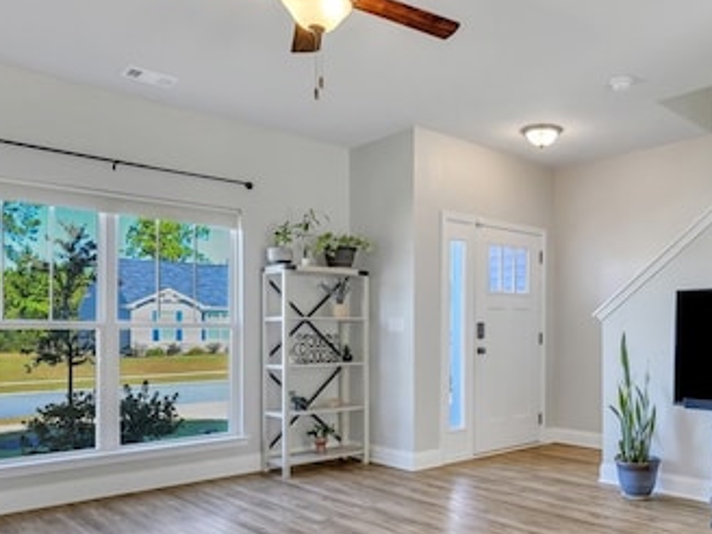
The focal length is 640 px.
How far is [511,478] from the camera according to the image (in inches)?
177

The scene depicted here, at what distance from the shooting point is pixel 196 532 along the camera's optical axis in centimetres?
364

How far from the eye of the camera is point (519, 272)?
589 cm

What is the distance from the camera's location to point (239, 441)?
16.9 feet

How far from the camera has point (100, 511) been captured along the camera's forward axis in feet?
13.9

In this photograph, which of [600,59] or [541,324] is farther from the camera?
[541,324]

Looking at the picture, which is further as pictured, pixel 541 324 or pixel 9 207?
pixel 541 324

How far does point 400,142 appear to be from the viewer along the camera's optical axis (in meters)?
5.33

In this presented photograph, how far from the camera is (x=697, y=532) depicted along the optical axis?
3.04 meters

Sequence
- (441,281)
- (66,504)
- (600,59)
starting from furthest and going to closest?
1. (441,281)
2. (66,504)
3. (600,59)

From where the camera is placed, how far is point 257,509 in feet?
13.4

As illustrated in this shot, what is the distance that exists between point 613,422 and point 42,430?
148 inches

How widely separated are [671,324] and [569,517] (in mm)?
1421

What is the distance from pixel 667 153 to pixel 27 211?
4.79 m

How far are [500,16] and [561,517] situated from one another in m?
2.77

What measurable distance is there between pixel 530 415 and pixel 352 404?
172 cm

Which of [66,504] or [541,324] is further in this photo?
[541,324]

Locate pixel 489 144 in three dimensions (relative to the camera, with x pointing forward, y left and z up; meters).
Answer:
(5.58, -1.18, 1.05)

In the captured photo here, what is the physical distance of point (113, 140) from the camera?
4864mm

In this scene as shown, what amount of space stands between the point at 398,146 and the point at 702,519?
3.56m

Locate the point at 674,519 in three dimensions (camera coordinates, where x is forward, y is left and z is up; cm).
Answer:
(328, -181, -144)

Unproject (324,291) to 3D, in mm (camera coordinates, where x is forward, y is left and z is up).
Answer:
(5617, 221, -227)

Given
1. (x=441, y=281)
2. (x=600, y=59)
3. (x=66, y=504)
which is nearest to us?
(x=600, y=59)
